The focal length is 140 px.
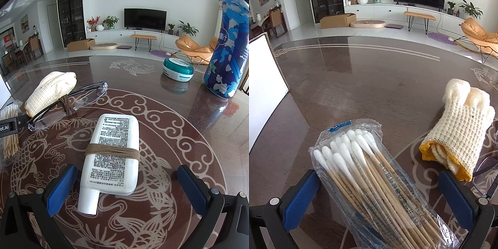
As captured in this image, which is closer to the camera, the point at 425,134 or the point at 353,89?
the point at 425,134

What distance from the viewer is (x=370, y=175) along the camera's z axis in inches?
3.22

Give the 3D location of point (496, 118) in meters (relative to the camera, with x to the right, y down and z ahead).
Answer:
(0.162, -0.011, 0.135)

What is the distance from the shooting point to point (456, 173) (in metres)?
0.090

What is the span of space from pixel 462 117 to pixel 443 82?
0.321 feet

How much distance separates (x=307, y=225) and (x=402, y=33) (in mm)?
2240

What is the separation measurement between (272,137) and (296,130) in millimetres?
40

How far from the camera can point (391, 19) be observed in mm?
1999

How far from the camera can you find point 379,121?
0.444 ft

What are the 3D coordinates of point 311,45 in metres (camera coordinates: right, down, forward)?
(-0.153, -0.196, 0.285)

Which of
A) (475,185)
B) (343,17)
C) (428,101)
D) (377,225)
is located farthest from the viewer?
(343,17)

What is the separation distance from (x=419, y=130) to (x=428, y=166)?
0.116ft

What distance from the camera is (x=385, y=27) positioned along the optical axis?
1925 mm

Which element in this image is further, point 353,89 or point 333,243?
point 353,89

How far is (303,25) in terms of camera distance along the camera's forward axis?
2.810 metres

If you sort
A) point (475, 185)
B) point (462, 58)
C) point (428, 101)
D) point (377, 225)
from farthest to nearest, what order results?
point (462, 58) > point (428, 101) > point (475, 185) > point (377, 225)

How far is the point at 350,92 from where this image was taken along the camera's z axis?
0.163 meters

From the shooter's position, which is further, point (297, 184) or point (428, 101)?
point (428, 101)

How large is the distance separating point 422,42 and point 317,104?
187.6cm

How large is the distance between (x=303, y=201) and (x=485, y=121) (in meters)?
0.152

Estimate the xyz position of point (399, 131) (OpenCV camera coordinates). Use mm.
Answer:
(23, 6, 129)

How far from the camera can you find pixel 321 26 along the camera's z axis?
6.927 feet

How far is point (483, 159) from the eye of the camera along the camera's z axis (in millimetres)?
105
